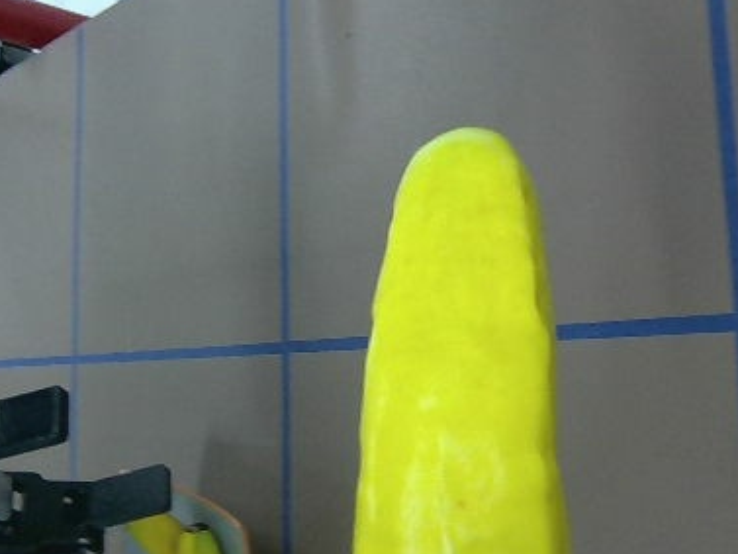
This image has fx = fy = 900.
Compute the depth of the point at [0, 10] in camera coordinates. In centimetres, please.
114.4 centimetres.
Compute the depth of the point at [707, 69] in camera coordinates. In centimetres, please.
48.9 centimetres.
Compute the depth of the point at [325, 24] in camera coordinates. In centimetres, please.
71.3 centimetres.
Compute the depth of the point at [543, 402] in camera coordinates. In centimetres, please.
13.6 centimetres.
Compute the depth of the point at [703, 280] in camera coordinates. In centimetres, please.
48.0 centimetres.
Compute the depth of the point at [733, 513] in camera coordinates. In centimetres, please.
45.9 centimetres.
